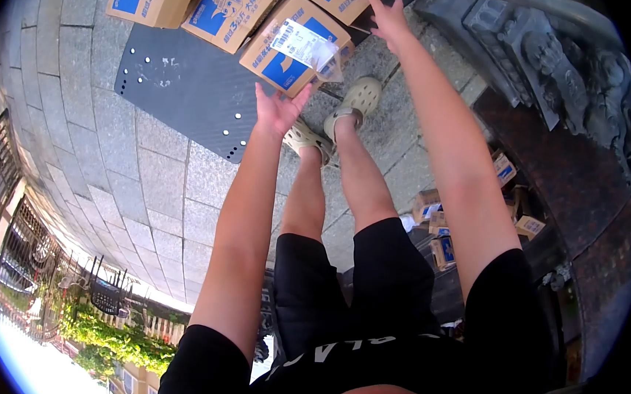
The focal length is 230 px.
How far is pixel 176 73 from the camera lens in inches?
19.20

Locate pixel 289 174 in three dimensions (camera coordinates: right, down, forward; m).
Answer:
(-0.123, -0.109, 1.089)

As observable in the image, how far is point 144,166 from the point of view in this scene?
101.0cm

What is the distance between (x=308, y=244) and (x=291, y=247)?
4.6cm

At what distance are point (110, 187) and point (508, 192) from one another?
2.559 metres

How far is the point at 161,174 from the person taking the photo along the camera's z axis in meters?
1.063

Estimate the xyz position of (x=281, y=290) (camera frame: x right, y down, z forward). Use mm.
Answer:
(-79, 225, 506)

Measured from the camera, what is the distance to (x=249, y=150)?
0.392 metres

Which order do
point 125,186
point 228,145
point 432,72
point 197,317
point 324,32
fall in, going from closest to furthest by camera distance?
point 197,317, point 432,72, point 324,32, point 228,145, point 125,186

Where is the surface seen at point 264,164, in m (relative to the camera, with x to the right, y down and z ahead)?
(-0.088, -0.057, 0.386)

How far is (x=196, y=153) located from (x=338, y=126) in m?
0.679

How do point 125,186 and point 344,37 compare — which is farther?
point 125,186

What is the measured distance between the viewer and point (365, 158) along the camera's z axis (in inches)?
26.07

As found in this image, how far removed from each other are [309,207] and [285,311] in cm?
30.1

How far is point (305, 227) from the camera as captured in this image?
1.981 ft

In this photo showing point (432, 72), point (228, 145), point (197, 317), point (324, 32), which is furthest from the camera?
point (228, 145)

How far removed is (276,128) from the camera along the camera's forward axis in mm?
423

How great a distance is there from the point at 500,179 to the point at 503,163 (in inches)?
4.44

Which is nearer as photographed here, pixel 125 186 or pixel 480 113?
pixel 480 113

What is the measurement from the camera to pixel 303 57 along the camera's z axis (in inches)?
16.55

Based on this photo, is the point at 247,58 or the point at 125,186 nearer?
the point at 247,58

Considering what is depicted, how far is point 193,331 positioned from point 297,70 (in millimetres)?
507

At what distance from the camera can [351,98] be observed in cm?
73.2
